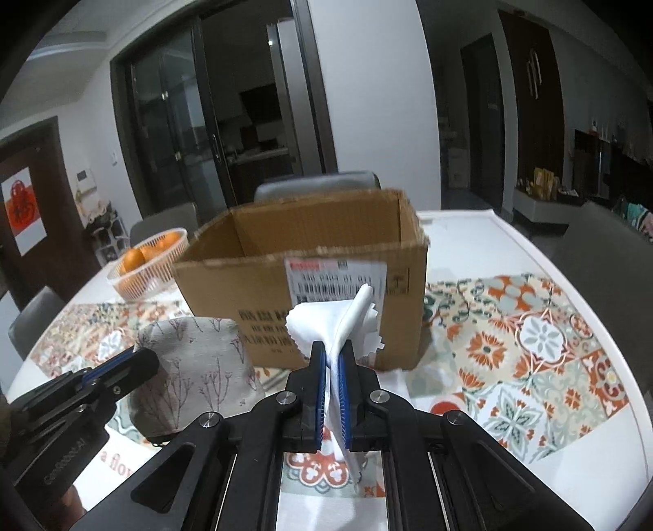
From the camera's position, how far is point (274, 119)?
2.887 meters

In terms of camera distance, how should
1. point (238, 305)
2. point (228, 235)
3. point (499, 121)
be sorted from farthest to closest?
point (499, 121)
point (228, 235)
point (238, 305)

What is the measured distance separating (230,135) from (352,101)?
9.228 feet

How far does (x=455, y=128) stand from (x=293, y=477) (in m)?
3.779

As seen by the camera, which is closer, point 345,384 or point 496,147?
point 345,384

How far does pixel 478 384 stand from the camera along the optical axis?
211 mm

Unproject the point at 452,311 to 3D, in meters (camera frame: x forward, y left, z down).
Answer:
(0.304, -0.162, 0.040)

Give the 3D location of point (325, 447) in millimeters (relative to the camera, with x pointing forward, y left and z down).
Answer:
(190, 4, 149)

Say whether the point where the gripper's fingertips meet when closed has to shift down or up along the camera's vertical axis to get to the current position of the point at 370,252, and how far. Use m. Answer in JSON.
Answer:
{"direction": "up", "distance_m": 0.056}

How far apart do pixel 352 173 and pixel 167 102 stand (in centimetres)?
159.0

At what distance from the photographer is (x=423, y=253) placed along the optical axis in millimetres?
163

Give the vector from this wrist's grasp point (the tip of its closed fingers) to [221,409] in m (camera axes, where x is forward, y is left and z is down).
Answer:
(0.015, 0.075, 0.050)

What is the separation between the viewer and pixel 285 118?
53.22 inches

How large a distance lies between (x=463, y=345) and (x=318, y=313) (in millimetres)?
210

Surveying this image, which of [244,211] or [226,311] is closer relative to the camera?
[226,311]

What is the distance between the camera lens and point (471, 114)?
233.4 cm

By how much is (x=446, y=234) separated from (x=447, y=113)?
3368 mm

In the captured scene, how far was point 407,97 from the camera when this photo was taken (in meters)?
1.006

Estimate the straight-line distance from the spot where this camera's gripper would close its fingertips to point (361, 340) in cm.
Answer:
1.7

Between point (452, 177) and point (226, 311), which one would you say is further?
point (452, 177)

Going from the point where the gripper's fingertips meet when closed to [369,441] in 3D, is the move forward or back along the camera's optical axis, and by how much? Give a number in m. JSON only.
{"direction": "back", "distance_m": 0.067}

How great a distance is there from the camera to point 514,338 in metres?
0.244

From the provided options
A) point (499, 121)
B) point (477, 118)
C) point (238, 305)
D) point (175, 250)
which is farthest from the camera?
point (477, 118)

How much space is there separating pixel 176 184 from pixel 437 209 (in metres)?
1.789

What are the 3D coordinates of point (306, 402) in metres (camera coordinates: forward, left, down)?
(0.073, 0.008, 0.038)

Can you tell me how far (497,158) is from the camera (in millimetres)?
2069

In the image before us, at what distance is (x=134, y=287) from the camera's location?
44.3cm
